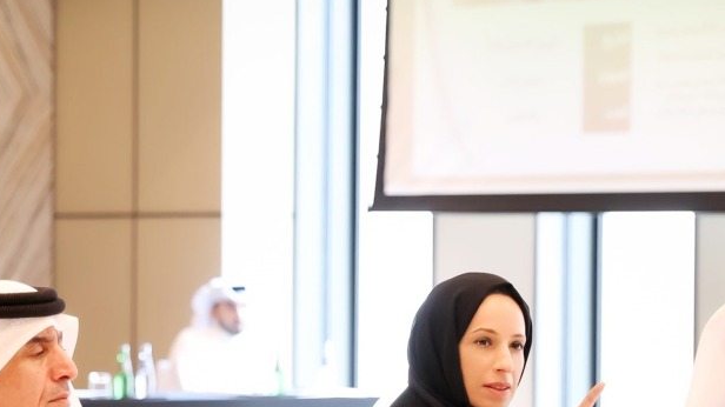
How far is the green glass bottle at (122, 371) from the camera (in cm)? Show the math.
Edges: (121, 344), (124, 398)
True size: about 23.5 cm
Size in pixels = sqrt((124 - 121)^2 + (398 - 344)^2) = 54 px
Focal length: about 1720 px
Depth = focal length * true size / size in pixels = 1720 * 23.5 / 54 = 748.5 cm
